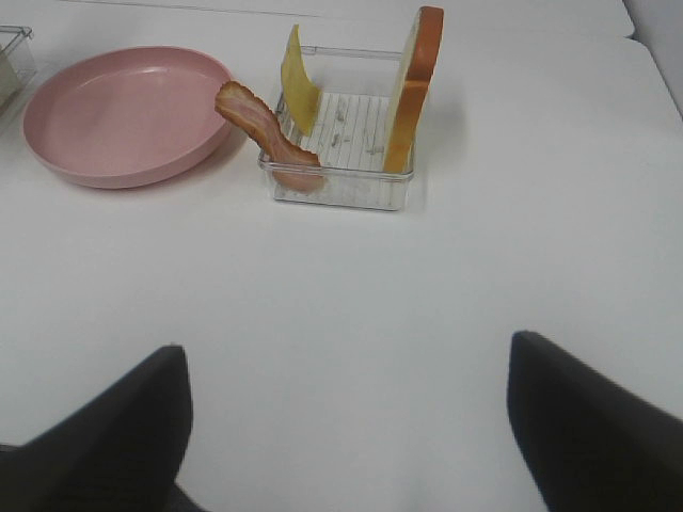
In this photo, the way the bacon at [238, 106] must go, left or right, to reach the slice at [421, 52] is right.
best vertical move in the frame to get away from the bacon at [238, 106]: down
